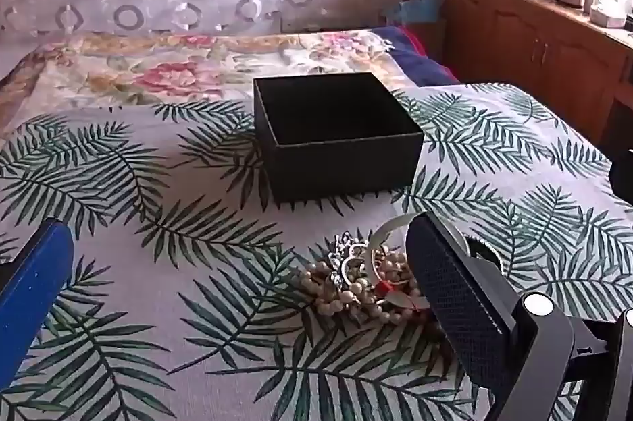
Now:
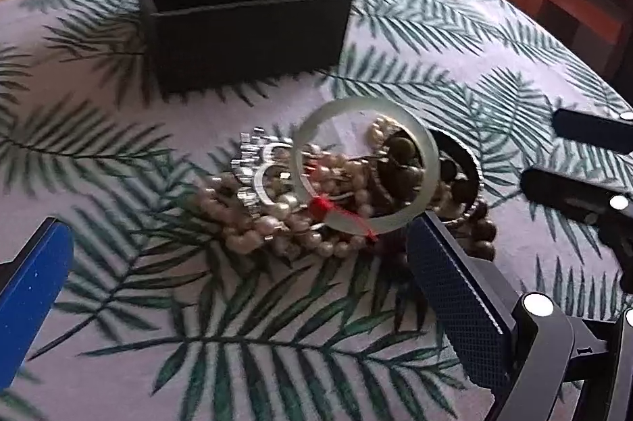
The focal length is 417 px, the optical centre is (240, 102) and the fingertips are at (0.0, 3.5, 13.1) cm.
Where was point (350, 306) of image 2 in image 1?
[397, 357]
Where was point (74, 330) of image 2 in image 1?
[203, 358]
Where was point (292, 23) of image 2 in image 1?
[377, 155]
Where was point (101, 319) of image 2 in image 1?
[224, 351]
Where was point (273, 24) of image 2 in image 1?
[363, 156]
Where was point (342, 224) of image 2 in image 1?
[398, 300]
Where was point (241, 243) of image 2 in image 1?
[327, 308]
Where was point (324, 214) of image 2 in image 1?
[386, 293]
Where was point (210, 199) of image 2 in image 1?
[308, 279]
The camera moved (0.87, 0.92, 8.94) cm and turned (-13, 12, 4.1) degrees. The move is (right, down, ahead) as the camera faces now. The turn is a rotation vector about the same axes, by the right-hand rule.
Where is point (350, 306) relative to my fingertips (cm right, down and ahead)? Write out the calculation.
Same point in image 1: (397, 357)
Lens distortion: too large to triangulate
Estimated depth ~ 15.6 cm
Right of the camera ~ 4.6 cm
Down from the camera ~ 8.6 cm
From the fingertips = (right, down, depth) - fingertips = (4.6, 8.6, 15.6) - (0.0, 3.5, 13.1) = (4.6, 5.1, 2.5) cm
Is that point where the fingertips would close? no
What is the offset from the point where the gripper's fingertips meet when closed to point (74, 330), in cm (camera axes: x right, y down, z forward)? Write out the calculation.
Same point in image 1: (203, 358)
Lens distortion: too large to triangulate
Estimated depth ~ 14.1 cm
Right of the camera ~ -6.8 cm
Down from the camera ~ 9.3 cm
From the fingertips = (right, down, depth) - fingertips = (-6.8, 9.3, 14.1) - (0.0, 3.5, 13.1) = (-6.8, 5.8, 1.0) cm
Is that point where the fingertips would close? no
